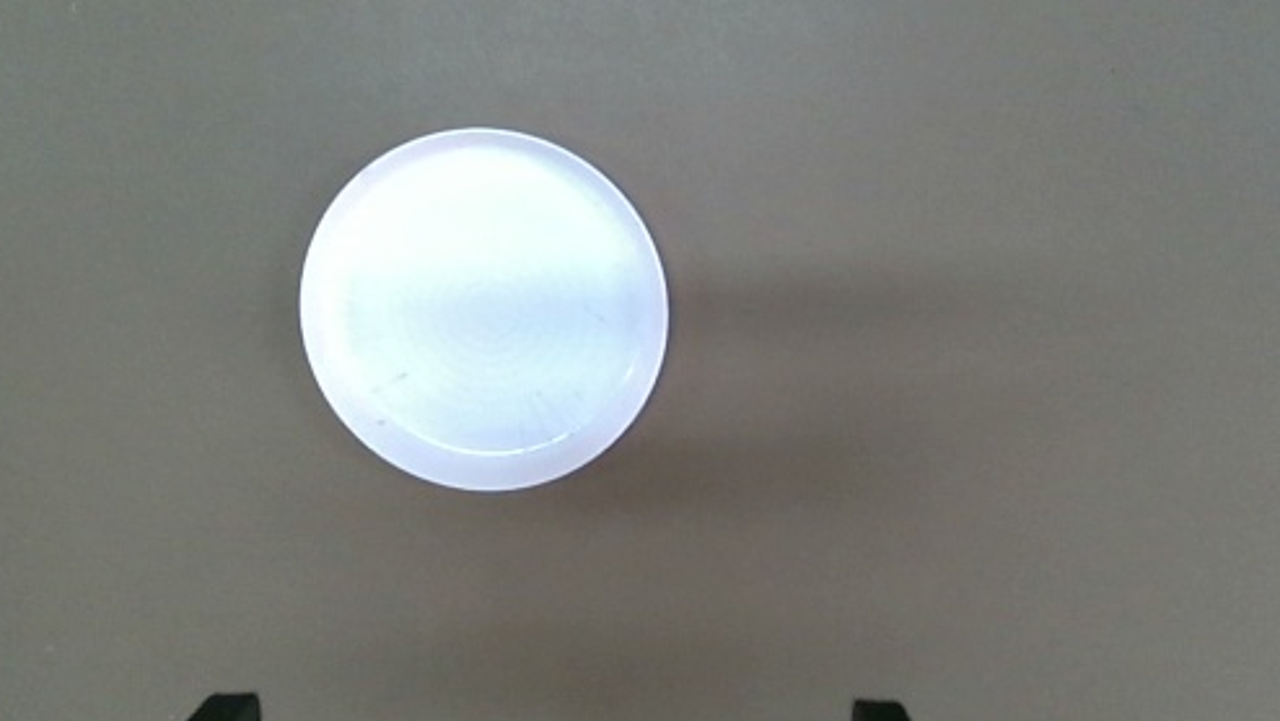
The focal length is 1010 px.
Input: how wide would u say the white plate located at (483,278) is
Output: About 18.5 cm
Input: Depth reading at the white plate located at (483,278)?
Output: About 51.8 cm
